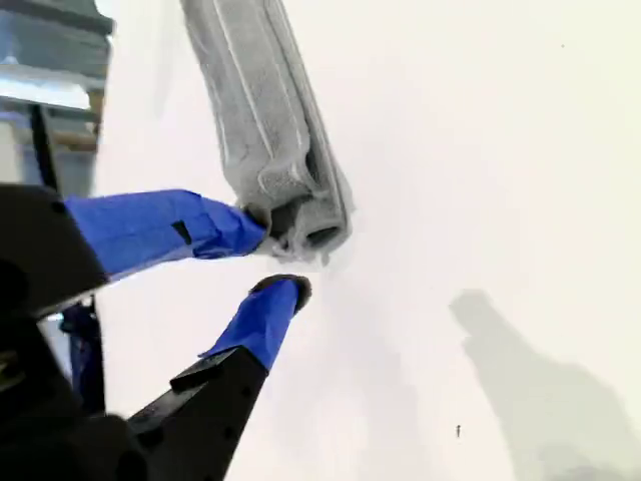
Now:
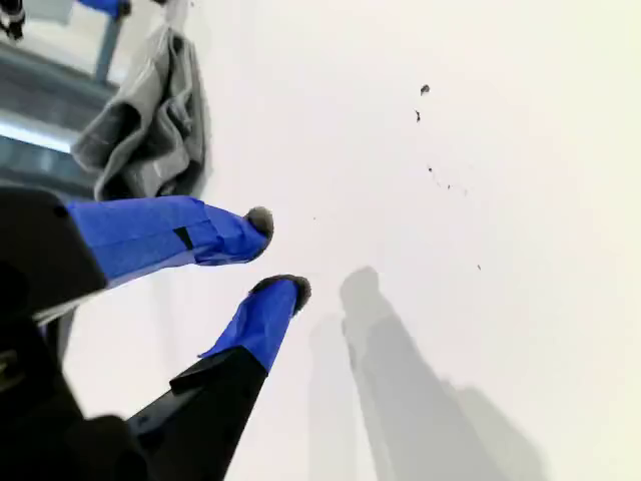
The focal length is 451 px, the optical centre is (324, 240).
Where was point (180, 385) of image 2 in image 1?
on the gripper
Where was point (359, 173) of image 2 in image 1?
out of view
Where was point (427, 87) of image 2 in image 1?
out of view
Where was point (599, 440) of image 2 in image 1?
out of view
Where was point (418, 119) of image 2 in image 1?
out of view
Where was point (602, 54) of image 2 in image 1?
out of view
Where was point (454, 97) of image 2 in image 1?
out of view
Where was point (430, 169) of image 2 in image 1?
out of view
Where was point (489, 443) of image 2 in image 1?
out of view
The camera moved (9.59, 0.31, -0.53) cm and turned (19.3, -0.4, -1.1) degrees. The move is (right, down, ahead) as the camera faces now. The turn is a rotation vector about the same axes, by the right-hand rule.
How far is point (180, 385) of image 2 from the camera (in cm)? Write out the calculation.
Match in image 1: it moves with the camera, so can't triangulate
Estimated depth ≈ 8.9 cm
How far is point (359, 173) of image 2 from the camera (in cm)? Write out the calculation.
Match in image 1: out of view, so can't triangulate
Estimated depth ≈ 15.6 cm
